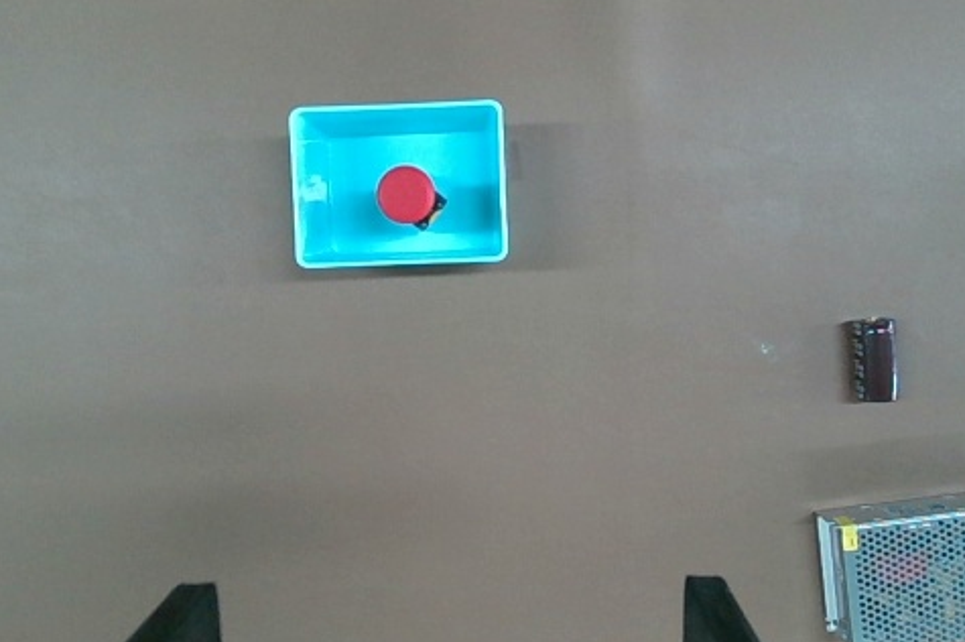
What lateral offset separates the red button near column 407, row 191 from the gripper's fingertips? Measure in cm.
left: 5.6
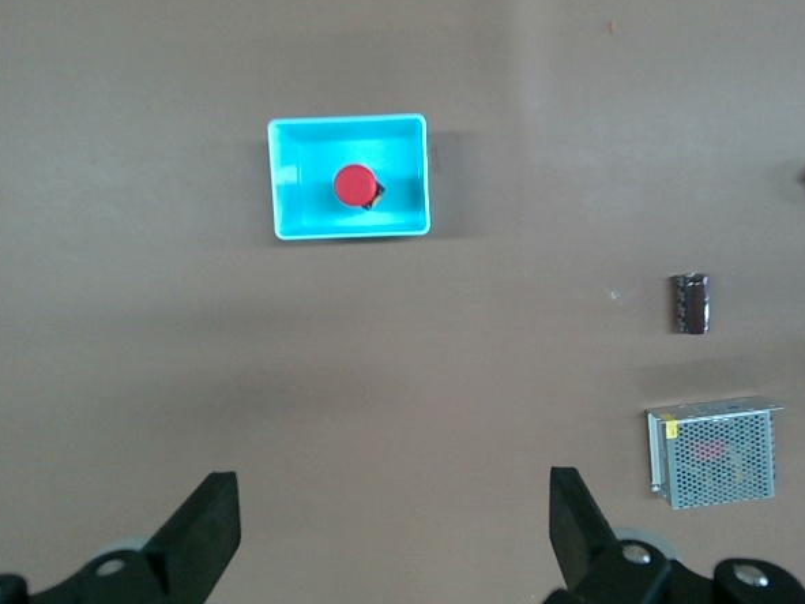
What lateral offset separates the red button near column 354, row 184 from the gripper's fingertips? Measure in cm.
left: 5.8
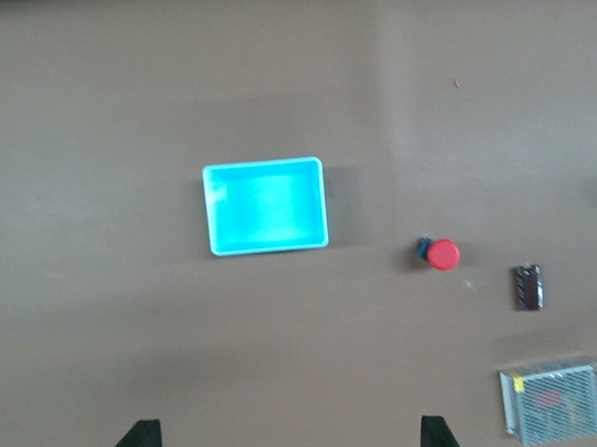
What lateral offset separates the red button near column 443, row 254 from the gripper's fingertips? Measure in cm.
right: 15.8
